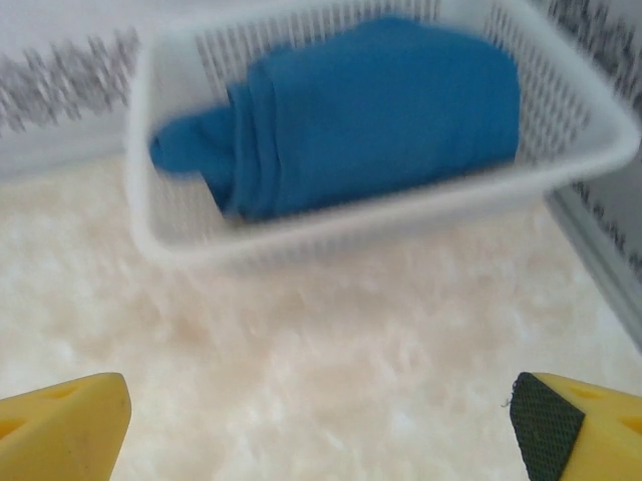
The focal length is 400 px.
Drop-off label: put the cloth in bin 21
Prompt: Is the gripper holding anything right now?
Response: No, its yellow fingers are apart with nothing between them.

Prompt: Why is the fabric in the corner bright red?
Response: The fabric is actually blue, not red.

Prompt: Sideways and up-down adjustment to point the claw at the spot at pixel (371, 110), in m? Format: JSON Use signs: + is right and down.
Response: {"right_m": 0.039, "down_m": -0.034}

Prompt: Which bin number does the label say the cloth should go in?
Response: The label says the cloth should go in bin 21.

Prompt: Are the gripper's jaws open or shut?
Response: Wide open

